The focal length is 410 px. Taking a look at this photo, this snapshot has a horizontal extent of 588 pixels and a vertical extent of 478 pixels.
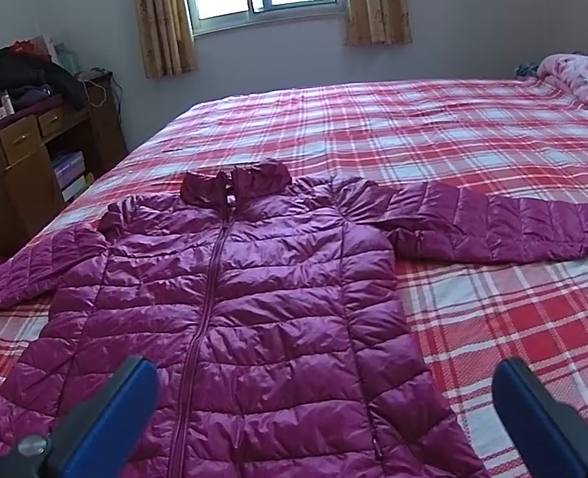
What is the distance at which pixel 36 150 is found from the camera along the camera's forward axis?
1.57m

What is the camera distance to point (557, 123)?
801 mm

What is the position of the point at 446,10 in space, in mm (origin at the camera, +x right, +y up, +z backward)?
(825, 1280, -1866)

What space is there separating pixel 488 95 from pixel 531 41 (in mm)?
1295

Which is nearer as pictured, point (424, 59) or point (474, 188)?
point (474, 188)

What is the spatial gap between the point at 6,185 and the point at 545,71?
223.1cm

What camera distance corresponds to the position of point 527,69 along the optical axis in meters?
1.57

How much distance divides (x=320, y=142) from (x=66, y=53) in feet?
7.31

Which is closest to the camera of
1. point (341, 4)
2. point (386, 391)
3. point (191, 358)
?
point (386, 391)

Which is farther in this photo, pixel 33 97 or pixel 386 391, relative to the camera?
pixel 33 97

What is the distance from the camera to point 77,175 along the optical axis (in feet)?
6.44

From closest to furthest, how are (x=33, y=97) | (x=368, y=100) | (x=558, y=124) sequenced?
(x=558, y=124)
(x=368, y=100)
(x=33, y=97)

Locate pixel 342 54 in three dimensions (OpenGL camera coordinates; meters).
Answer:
(0.264, 1.043, -2.106)

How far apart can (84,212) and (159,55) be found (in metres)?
1.77

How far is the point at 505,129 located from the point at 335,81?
1575mm

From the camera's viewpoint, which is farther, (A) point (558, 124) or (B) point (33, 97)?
(B) point (33, 97)

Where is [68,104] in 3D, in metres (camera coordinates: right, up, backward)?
(-1.208, 0.710, -1.818)

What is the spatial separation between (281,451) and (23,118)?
6.175ft

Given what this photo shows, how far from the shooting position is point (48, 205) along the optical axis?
167.5 centimetres

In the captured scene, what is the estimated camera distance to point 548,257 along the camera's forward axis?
39.3cm

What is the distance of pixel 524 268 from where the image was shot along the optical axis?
393 mm

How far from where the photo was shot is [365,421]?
24.2cm

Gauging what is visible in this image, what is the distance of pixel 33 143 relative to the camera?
1554 millimetres
